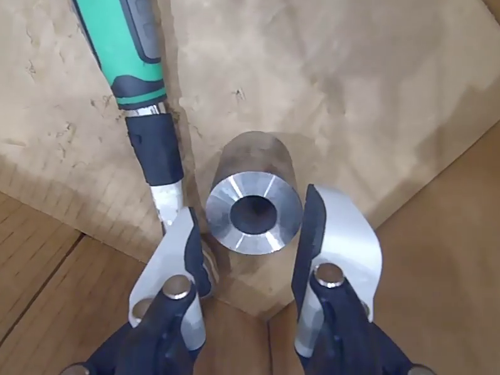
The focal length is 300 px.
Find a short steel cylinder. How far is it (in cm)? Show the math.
Pixel: (255, 212)
Endpoints: (206, 205), (295, 184)
Span in pixels = sqrt((295 - 206)**2 + (205 - 184)**2) = 91 px
Physical span ~ 3.6 cm
Distance from the camera = focal length * physical span / span in pixels = 300 * 3.6 / 91 = 11.9 cm
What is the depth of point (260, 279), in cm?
20.8
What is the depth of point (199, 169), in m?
0.16
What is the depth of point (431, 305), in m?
0.14
